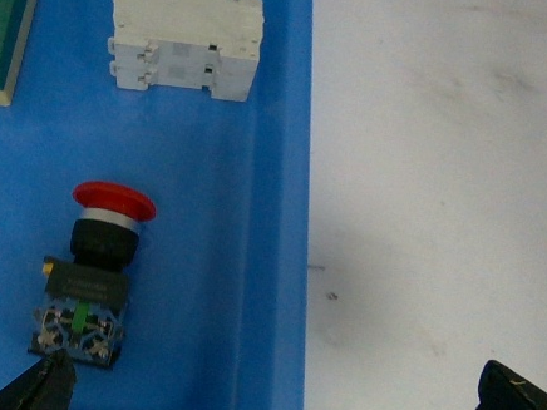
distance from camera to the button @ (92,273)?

about 202mm

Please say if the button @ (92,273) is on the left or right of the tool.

left

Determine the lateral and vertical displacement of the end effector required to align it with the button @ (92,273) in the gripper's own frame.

left by 61mm, then down by 40mm

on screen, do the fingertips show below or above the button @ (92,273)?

below

